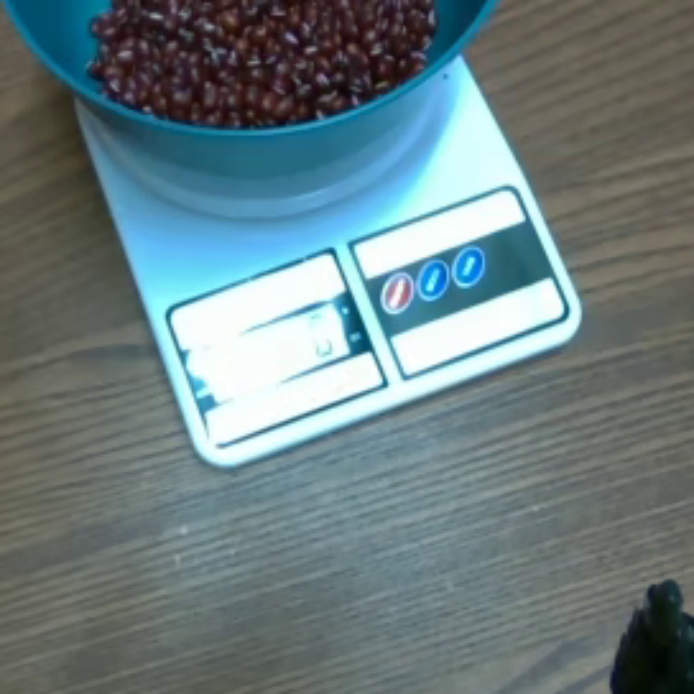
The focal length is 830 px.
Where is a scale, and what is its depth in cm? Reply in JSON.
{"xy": [350, 327], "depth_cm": 30.7}
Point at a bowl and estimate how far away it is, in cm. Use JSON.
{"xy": [261, 44], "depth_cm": 29.3}
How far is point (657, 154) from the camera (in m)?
0.34
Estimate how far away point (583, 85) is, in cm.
35.0
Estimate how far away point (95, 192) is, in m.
0.35
